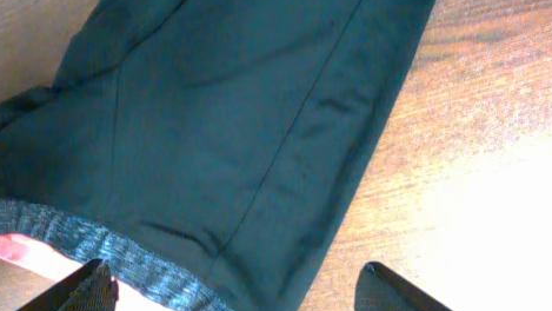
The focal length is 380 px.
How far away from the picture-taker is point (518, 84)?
0.814 ft

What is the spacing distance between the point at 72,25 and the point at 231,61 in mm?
163

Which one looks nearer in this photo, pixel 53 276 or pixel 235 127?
pixel 235 127

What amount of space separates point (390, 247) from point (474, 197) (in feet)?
0.20

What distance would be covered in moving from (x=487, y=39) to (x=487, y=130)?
0.06 meters

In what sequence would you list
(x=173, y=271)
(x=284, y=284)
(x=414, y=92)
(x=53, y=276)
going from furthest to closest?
(x=53, y=276) → (x=173, y=271) → (x=284, y=284) → (x=414, y=92)

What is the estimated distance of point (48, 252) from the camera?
0.34 metres

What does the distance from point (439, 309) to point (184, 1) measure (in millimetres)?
290

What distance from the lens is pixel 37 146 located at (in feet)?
1.07

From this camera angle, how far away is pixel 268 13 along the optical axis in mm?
280

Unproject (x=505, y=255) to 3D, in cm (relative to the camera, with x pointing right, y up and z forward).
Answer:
(14.1, -6.1, 25.5)

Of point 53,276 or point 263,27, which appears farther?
point 53,276

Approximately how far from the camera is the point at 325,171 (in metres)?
0.28

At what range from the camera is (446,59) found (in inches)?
10.10

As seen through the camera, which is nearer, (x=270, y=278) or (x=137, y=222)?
(x=270, y=278)

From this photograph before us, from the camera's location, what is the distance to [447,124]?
25.8 centimetres

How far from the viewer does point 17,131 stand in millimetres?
327

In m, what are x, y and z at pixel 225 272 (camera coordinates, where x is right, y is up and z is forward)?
(-0.040, -0.090, 0.296)

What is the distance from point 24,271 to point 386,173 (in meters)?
0.34

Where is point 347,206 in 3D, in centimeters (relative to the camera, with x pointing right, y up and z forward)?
(4.9, -3.5, 27.4)

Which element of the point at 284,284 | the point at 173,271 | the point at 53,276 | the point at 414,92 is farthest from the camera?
the point at 53,276

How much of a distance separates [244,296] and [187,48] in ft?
0.65

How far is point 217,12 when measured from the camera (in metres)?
0.29
